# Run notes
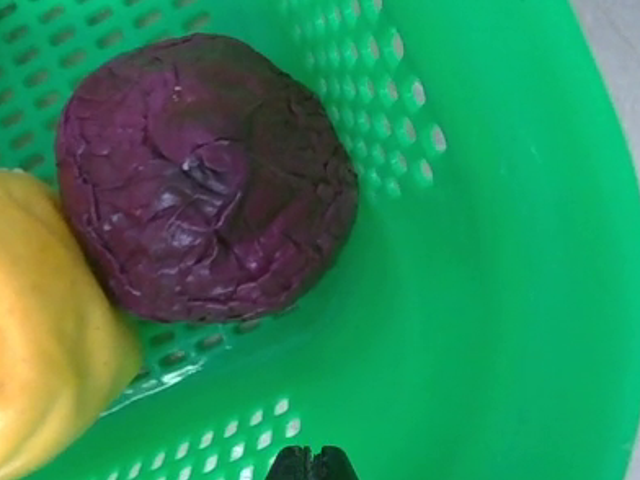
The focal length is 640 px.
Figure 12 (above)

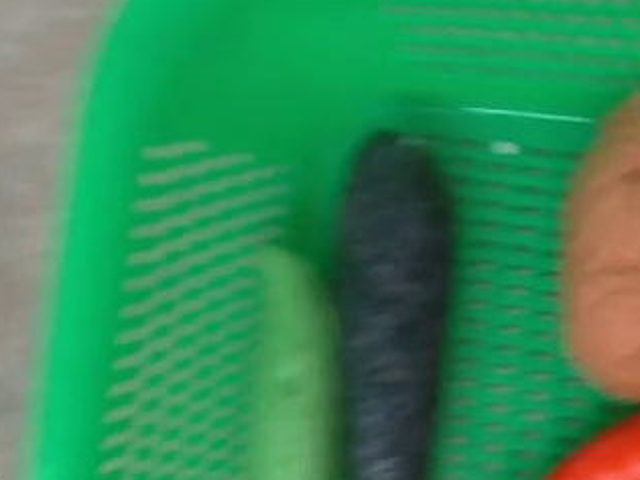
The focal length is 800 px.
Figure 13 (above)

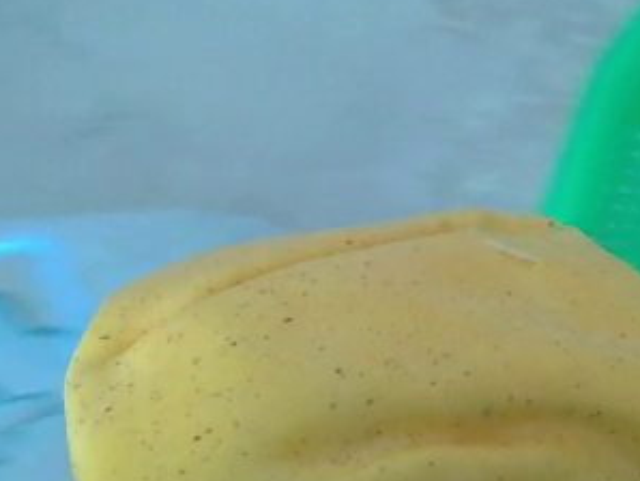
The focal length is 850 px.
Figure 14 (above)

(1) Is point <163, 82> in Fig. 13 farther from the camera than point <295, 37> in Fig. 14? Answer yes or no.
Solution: no
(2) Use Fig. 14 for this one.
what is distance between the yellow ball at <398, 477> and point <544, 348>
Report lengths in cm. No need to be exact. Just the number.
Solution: 2
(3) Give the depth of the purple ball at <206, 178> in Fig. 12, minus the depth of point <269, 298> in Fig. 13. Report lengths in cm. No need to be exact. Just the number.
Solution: -14
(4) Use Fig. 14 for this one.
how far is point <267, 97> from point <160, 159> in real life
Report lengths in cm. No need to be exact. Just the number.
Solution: 9
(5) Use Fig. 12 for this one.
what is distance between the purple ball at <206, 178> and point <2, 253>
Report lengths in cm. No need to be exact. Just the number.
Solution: 4
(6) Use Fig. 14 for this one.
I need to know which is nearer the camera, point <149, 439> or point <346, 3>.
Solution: point <149, 439>
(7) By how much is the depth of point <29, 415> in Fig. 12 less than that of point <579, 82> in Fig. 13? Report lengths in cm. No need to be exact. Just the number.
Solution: 12
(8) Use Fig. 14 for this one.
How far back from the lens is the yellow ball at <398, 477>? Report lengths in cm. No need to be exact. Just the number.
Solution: 7
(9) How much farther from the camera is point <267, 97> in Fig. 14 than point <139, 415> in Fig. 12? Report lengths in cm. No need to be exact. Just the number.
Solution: 37
